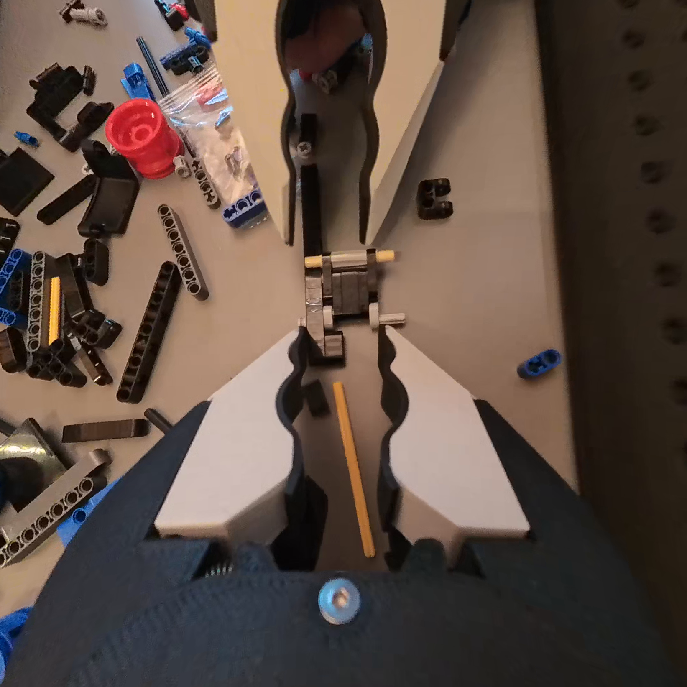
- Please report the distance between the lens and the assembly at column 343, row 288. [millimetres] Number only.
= 153
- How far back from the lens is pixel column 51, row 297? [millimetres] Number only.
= 175
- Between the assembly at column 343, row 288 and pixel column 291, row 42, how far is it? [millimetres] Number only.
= 109
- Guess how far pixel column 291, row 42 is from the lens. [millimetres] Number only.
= 157
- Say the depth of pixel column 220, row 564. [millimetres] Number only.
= 61
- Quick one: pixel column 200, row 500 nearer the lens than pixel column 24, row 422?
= Yes.
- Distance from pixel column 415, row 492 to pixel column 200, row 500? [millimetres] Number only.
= 43
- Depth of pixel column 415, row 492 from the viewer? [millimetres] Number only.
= 66
